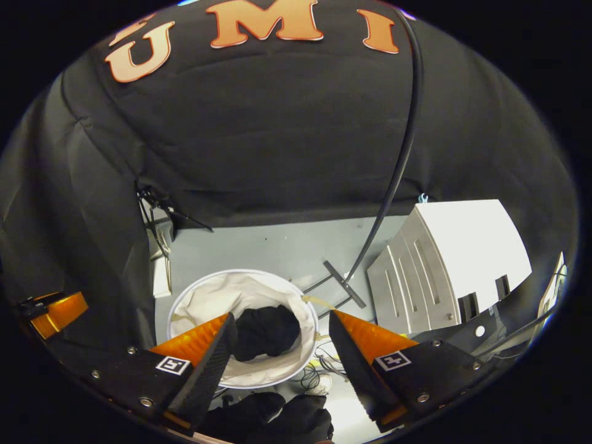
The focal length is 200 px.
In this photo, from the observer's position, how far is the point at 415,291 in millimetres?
528

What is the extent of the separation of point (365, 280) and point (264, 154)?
0.93 m

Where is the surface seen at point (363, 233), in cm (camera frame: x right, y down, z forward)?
(44.2, 8.2, 123.1)

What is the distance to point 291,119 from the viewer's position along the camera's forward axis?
2.156 feet

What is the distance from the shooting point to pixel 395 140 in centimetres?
78.1

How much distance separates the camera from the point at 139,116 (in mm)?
484

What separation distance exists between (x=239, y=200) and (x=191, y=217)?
13.77 inches

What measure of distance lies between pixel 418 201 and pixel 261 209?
1047 millimetres

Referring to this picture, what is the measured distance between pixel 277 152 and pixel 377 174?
544 mm

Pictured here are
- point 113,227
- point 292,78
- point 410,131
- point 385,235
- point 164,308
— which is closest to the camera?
point 410,131

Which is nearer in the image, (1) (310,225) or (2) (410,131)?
(2) (410,131)

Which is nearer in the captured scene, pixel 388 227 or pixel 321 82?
pixel 321 82

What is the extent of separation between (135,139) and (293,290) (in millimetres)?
943

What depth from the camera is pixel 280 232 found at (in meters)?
1.22

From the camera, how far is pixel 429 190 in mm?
1101

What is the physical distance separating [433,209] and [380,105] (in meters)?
0.51

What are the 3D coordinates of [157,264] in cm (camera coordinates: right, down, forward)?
(-85.9, 30.3, 98.2)

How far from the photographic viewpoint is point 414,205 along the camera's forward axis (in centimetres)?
120.1

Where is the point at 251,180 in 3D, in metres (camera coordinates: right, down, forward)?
(-0.209, -0.229, 0.912)

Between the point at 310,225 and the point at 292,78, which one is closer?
the point at 292,78

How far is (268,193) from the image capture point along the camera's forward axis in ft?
3.31

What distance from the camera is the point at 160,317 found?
800mm

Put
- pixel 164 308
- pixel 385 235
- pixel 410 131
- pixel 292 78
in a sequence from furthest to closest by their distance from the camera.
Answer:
pixel 385 235, pixel 164 308, pixel 292 78, pixel 410 131
